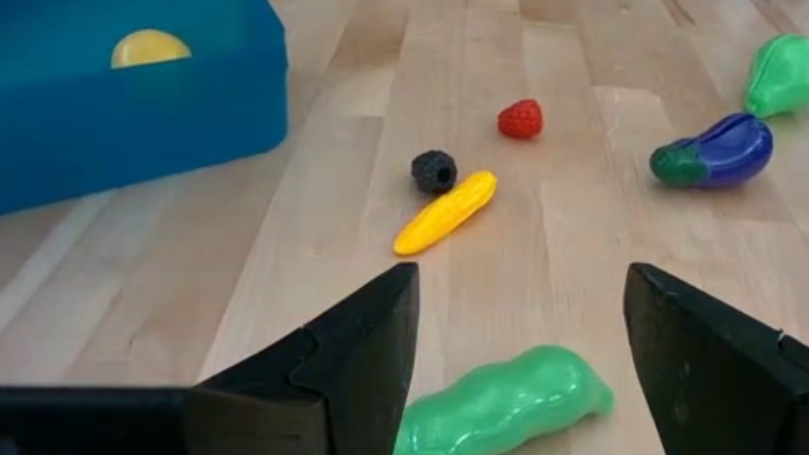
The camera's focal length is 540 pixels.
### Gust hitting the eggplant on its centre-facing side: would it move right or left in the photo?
right

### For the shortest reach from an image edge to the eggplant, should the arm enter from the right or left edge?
right

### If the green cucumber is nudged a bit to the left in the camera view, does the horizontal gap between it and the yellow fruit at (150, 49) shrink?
yes

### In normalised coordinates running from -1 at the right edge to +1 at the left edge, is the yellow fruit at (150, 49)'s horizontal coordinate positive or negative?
positive

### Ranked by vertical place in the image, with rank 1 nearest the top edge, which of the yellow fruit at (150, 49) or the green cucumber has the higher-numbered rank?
the green cucumber

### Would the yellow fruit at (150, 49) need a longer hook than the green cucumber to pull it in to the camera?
yes

